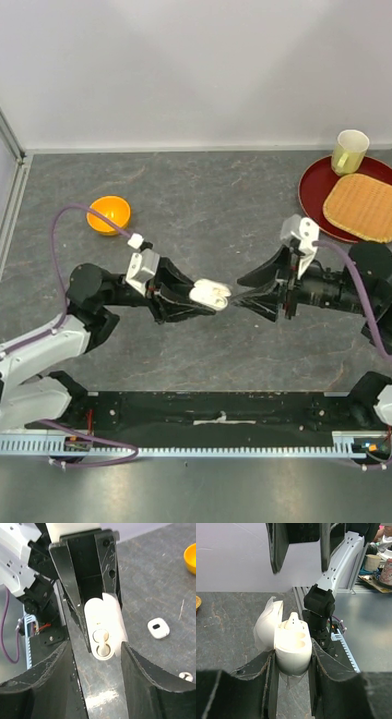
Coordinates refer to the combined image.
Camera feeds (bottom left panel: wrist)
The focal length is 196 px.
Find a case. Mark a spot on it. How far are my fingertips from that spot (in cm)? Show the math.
Where the fingertips would meet: pixel (96, 646), depth ≈ 14.9 cm
Case: pixel (105, 616), depth ≈ 20.3 cm
Ahead = object depth - fingertip depth = 20.3 - 14.9 = 5.4 cm
Right of the fingertips ≈ 0.8 cm
Down from the fingertips ≈ -2.3 cm
Distance = √(ahead² + right² + down²) = √(5.4² + 0.8² + (-2.3)²) = 5.9 cm
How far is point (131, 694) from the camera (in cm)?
10.5
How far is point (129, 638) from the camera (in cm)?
50.5
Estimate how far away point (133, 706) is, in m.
0.101
